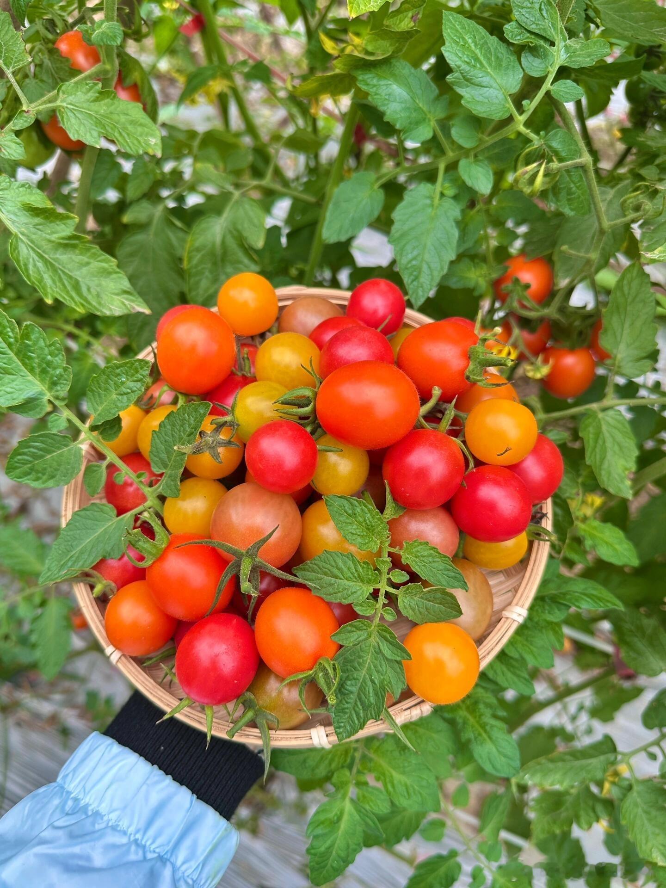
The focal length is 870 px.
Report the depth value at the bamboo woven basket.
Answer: 38.6 cm.
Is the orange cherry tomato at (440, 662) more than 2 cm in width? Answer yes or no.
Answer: Yes.
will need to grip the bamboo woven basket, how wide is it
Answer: 21.4 cm.
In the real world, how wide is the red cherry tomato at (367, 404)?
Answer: 3.5 cm.
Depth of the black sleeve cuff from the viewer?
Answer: 42.7 cm.
